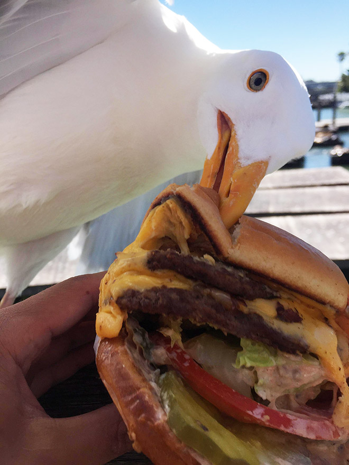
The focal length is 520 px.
### how far away is the double beef patty near (208, 298) from the camera in this shot
about 235 millimeters

### how far away is pixel (31, 347) from the camera in this shot
about 254 millimeters

### how far away is pixel (1, 356) from the camera in this shot
about 239 millimeters

### how far away is pixel (153, 230) from the camera in this shot
about 247 millimeters

